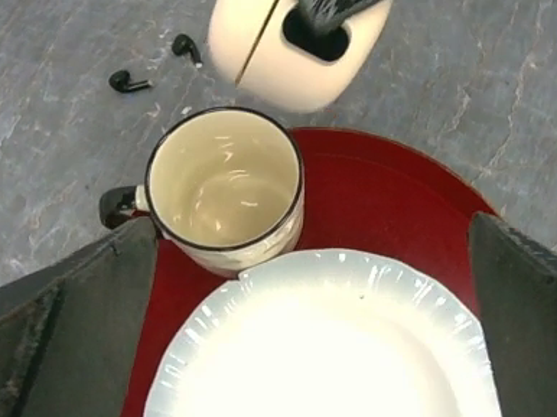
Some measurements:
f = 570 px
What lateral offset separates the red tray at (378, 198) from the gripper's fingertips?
1.8in right
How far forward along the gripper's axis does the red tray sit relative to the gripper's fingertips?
Approximately 6.1in
